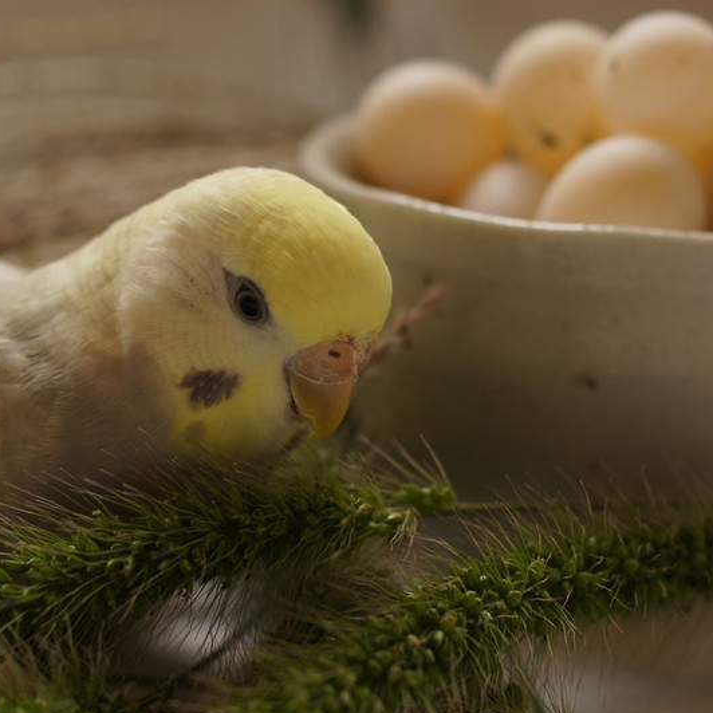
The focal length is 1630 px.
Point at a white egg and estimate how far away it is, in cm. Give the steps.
Position in the image: (627, 186)
Endpoints: (548, 185), (702, 186)
Span in pixels = √((702 − 548)² + (186 − 185)²) = 154 px
Actual span ≈ 2.2 cm
Depth = focal length × actual span ÷ span in pixels = 1630 × 2.2 ÷ 154 = 23.3 cm
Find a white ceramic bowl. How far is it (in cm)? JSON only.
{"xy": [614, 343], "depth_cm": 22.7}
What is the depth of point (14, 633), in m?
0.192
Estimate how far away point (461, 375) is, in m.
0.236
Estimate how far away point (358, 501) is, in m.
0.203
